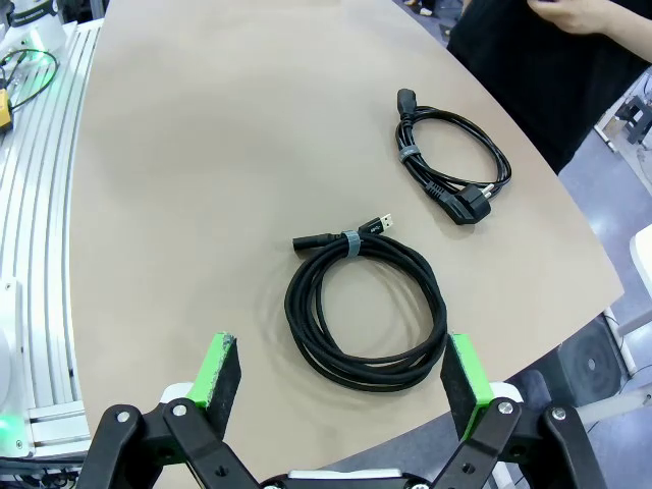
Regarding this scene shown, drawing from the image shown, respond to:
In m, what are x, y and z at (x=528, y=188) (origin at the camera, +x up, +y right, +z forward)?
(0.081, 0.257, 0.420)

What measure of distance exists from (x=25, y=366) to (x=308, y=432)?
1.242 feet

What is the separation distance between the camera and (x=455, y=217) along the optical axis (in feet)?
1.172

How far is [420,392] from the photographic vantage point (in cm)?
27.4

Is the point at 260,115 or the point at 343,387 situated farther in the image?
the point at 260,115

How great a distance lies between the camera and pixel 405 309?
309mm

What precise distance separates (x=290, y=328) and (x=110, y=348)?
145 millimetres

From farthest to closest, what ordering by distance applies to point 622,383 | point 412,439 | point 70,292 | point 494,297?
1. point 622,383
2. point 412,439
3. point 494,297
4. point 70,292

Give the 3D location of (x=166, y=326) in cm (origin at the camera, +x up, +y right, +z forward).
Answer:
(-5.8, -12.6, 26.7)

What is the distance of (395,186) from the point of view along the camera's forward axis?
0.377m

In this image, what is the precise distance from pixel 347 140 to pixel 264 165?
10.2 cm

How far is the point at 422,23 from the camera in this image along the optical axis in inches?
101.66

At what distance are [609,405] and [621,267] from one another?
1.519m

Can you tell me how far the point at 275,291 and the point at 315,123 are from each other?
212 millimetres

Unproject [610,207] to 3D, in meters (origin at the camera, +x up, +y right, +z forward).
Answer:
(0.296, 1.852, 1.901)

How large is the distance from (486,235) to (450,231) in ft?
0.144

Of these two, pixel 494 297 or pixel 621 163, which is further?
pixel 621 163

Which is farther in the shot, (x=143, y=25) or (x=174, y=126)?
(x=143, y=25)

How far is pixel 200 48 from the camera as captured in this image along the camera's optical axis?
463 mm

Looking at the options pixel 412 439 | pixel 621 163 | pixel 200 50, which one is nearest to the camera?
pixel 200 50

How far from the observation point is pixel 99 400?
0.742 feet

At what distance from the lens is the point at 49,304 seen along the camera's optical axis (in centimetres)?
38.6

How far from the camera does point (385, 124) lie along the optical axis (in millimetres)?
427
